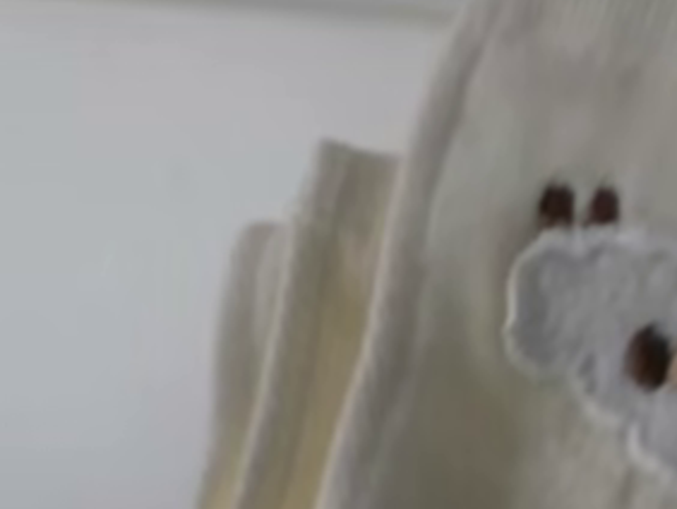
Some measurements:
how far away is the surface at x=222, y=63 from the camera in this shot
Answer in a sentence. Answer: Its depth is about 11.3 inches.
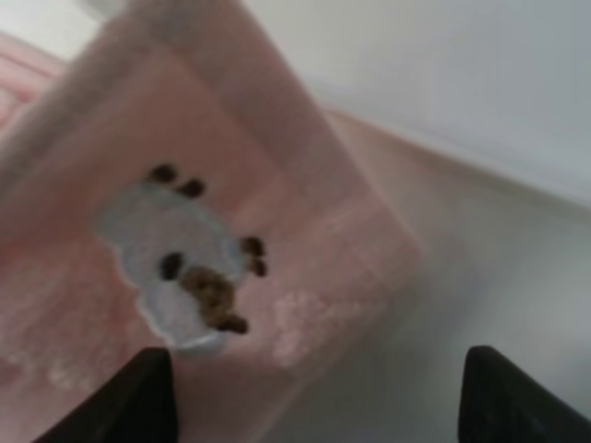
how far away is the surface at x=408, y=340 from the camera in this shot
Answer in a sentence. Answer: Its depth is about 5.7 inches.
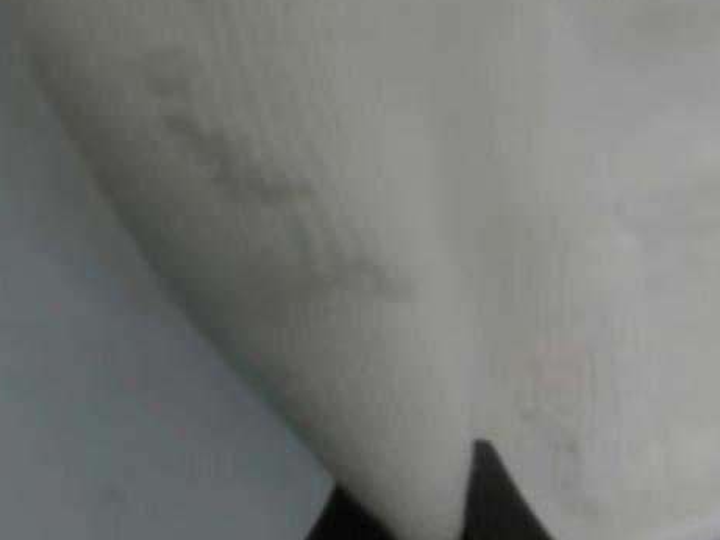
how far away is the surface at x=153, y=298 from the camera in this shot
Answer in a sentence. Answer: Its depth is about 5.4 inches.
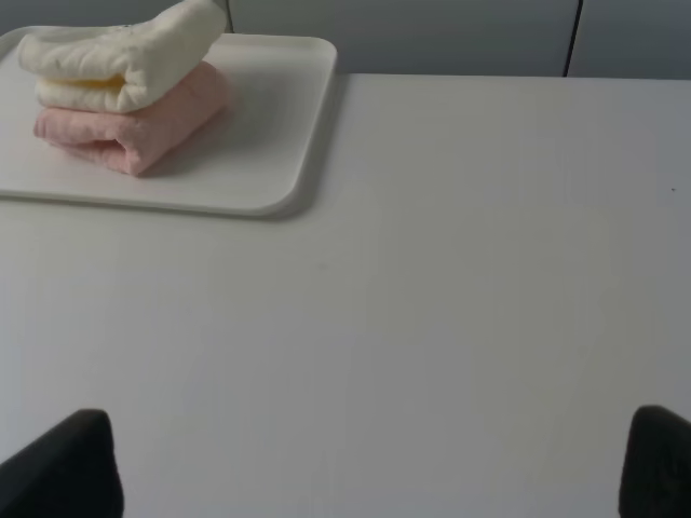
how far away is the surface at x=206, y=307 from the camera in this shot
Answer in a sentence. Answer: Its depth is about 18.2 inches.
